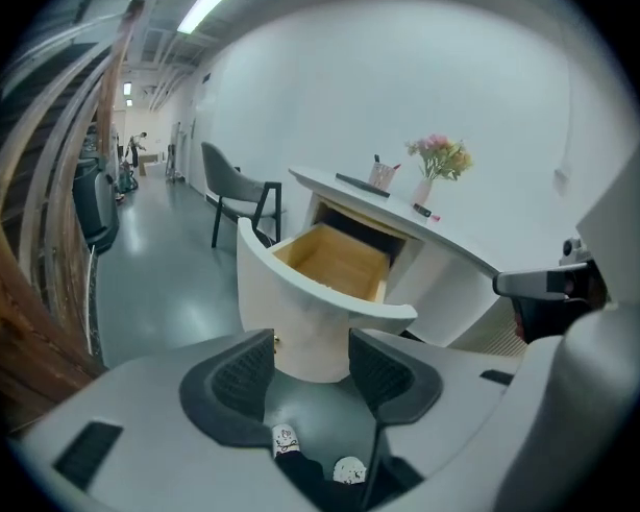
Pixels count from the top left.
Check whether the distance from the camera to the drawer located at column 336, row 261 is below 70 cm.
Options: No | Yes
Yes
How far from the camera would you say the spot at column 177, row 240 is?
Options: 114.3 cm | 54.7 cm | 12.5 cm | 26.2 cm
114.3 cm
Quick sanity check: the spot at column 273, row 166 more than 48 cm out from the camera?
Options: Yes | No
Yes
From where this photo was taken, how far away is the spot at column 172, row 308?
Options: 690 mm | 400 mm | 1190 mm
690 mm
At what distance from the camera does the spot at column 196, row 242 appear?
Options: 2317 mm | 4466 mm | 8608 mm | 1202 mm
1202 mm
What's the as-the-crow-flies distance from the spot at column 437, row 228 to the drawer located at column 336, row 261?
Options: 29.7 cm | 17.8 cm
29.7 cm
